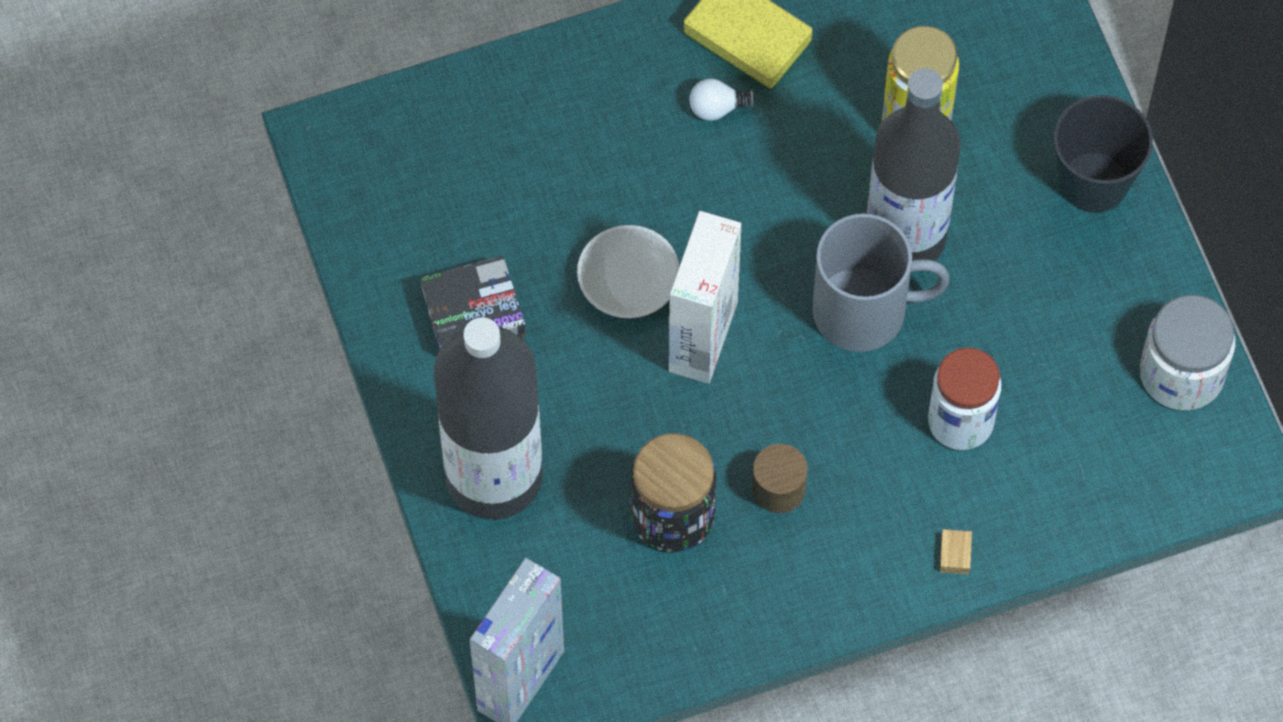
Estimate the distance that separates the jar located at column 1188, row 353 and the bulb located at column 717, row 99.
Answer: 0.51 m
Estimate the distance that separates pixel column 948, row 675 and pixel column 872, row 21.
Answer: 0.80 m
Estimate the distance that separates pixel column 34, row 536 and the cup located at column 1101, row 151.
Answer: 1.28 m
